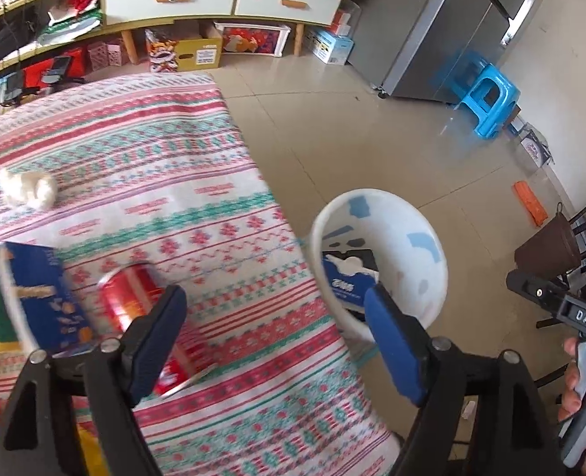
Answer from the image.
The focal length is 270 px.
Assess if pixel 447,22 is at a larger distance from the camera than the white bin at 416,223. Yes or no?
Yes

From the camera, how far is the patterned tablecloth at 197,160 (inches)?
Approximately 10.4 in

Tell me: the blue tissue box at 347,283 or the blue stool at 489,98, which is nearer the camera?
The blue tissue box

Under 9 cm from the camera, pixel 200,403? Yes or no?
No

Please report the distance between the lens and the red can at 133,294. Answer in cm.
Approximately 14.3 cm

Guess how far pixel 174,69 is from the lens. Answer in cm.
Approximately 78.0 cm

